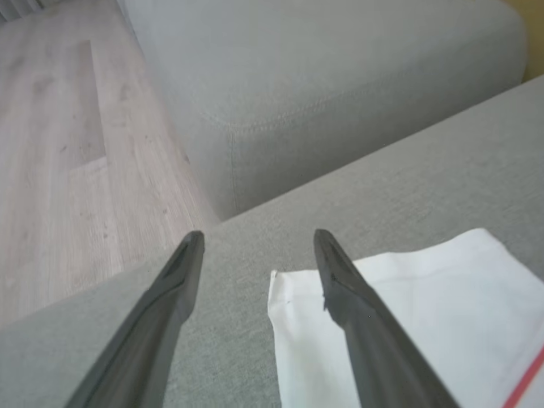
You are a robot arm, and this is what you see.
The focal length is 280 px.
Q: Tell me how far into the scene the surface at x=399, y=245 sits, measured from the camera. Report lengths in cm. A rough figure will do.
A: 18 cm or so.
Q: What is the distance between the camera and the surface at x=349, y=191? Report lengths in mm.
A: The camera is 218 mm from the surface at x=349, y=191.
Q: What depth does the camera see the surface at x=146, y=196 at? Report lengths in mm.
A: Roughly 743 mm from the viewpoint.
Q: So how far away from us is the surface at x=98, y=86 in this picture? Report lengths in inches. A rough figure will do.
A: Approximately 46 in.
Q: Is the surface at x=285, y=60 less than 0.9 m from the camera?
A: yes
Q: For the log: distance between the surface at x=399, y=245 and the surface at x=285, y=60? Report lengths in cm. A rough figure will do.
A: I'd say 30 cm.
